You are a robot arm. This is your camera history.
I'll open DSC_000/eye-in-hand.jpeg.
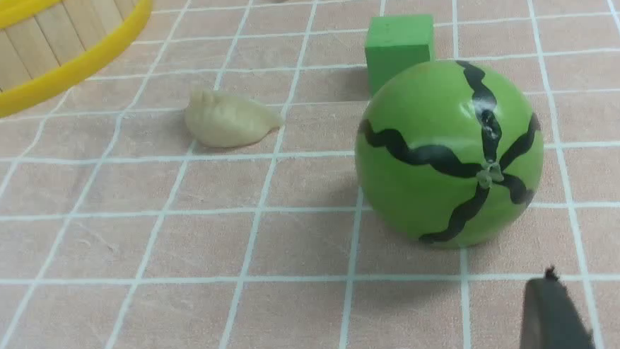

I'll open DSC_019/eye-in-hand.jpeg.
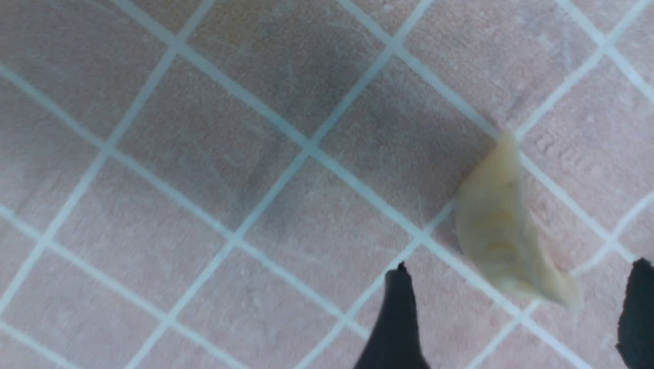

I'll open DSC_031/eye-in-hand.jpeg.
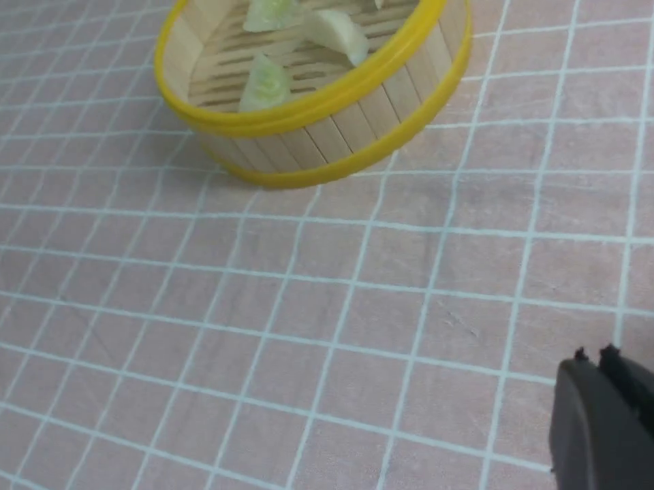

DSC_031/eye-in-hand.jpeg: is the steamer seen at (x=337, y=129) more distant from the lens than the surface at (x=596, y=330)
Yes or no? yes
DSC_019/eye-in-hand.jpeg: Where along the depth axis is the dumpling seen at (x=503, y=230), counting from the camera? 156 millimeters
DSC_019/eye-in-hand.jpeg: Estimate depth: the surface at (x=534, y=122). 148 millimeters
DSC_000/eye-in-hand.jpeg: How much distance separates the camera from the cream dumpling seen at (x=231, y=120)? 347 millimeters
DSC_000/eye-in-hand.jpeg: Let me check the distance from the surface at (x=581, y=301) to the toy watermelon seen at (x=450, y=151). 84 millimeters
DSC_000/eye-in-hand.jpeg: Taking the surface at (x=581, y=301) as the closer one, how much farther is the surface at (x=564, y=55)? 118 millimeters
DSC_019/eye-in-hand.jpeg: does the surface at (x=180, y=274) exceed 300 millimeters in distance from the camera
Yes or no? no
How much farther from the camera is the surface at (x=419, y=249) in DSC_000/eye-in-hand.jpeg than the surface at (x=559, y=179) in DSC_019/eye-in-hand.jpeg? 128 millimeters
